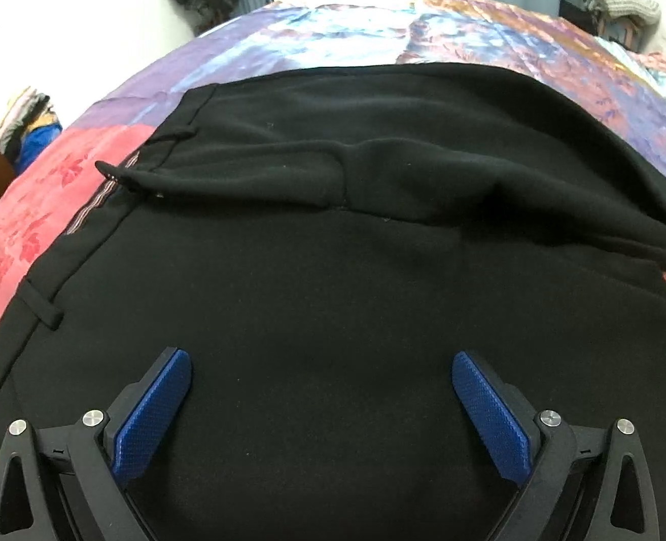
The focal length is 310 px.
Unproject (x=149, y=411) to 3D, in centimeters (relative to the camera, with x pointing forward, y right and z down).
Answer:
(7.2, -5.2, 4.1)

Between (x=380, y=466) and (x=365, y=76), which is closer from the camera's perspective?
(x=380, y=466)

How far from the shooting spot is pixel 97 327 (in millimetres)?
108

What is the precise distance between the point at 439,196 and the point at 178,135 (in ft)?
0.598

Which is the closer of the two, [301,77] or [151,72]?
[301,77]

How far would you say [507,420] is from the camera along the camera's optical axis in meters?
0.067

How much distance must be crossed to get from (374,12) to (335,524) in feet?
2.435

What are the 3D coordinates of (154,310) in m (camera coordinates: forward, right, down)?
(0.111, -0.072, 0.017)

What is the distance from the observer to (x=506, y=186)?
0.114 metres

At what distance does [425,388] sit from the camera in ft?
0.305

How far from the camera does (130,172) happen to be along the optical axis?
0.150 meters

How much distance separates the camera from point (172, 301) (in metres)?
0.111

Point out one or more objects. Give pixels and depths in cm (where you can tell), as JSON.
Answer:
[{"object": "black pants", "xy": [349, 256]}, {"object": "bed", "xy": [374, 28], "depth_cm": 39.3}]

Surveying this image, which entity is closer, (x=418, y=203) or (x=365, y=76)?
(x=418, y=203)

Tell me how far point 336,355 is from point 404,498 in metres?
0.054

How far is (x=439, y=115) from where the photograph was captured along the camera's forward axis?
182mm

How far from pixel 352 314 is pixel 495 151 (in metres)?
0.144

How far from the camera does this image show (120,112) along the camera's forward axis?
11.14 inches
